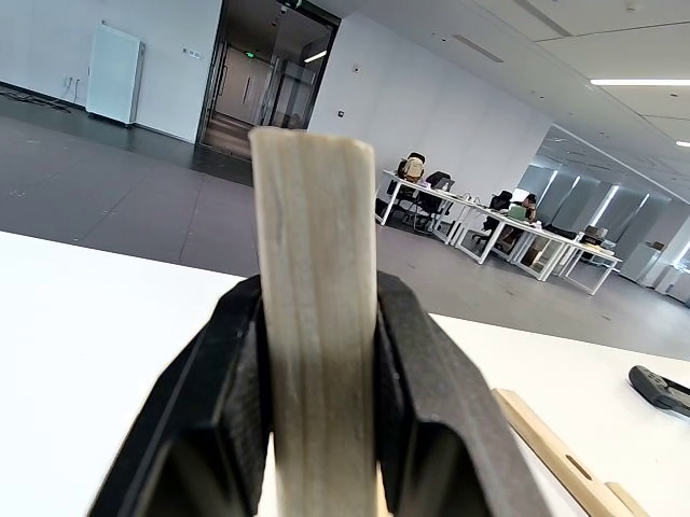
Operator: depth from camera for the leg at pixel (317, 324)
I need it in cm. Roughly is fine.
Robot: approximately 7 centimeters
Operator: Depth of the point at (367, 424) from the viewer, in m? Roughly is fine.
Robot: approximately 0.07 meters
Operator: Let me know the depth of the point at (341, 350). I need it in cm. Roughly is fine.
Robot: approximately 7 centimeters
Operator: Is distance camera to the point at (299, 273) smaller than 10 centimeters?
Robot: yes
